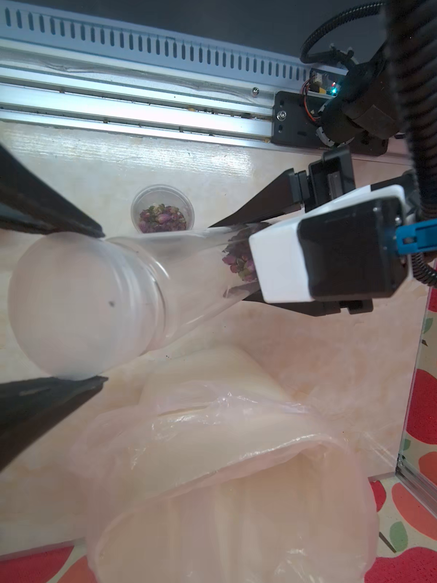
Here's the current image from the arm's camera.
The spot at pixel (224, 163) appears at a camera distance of 40 cm.
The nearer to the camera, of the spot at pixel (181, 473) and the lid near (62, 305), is the lid near (62, 305).
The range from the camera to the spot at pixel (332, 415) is 52 cm.
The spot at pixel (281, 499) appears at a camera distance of 28 cm.
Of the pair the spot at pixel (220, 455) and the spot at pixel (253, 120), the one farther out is the spot at pixel (253, 120).
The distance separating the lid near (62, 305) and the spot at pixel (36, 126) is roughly 39 cm.
